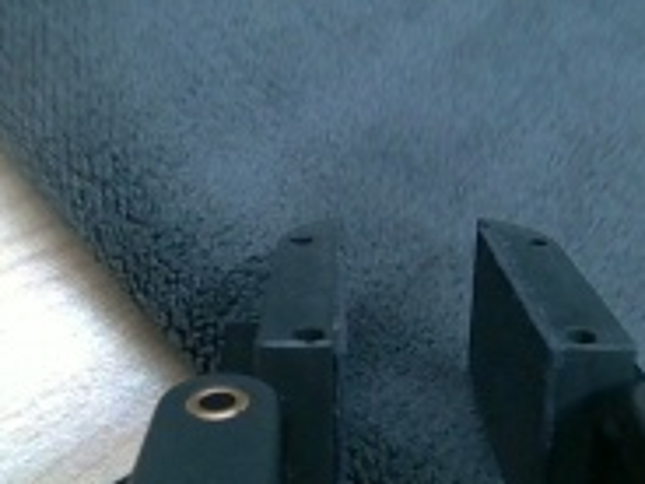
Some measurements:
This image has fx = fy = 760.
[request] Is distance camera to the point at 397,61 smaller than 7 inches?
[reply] Yes.
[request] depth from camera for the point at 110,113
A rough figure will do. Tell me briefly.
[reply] 4 inches from the camera.
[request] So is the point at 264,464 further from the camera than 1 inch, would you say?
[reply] Yes.
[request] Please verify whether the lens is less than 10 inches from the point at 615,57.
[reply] Yes.
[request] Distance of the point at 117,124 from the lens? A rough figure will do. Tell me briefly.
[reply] Depth: 4 inches.
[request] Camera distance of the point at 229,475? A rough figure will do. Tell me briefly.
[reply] The depth is 2 inches.
